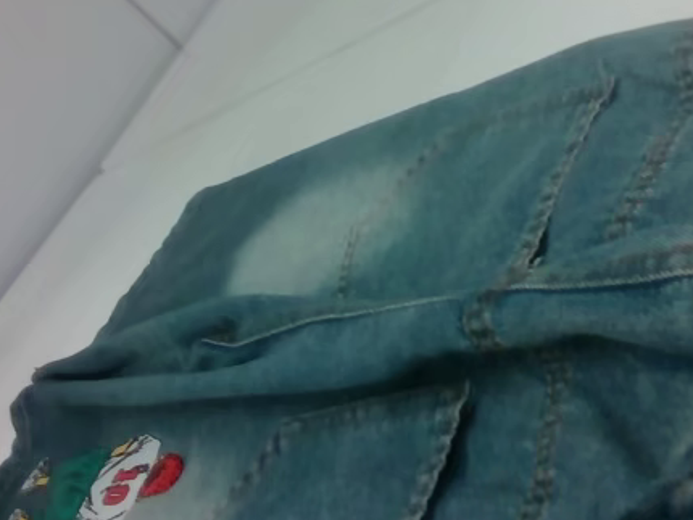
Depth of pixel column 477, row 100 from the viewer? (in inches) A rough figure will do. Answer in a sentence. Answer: The range from the camera to pixel column 477, row 100 is 19 in.
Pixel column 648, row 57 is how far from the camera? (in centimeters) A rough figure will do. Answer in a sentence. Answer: In camera coordinates, pixel column 648, row 57 has a depth of 38 cm.
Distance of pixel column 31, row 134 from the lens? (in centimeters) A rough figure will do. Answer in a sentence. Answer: The z-distance from the camera to pixel column 31, row 134 is 100 cm.
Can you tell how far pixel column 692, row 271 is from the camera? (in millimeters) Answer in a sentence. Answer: Seen from the camera, pixel column 692, row 271 lies at a depth of 276 mm.
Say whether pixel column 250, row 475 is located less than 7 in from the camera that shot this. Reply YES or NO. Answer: NO
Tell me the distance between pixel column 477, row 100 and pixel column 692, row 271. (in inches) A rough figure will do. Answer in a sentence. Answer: The Euclidean distance from pixel column 477, row 100 to pixel column 692, row 271 measures 9 in.
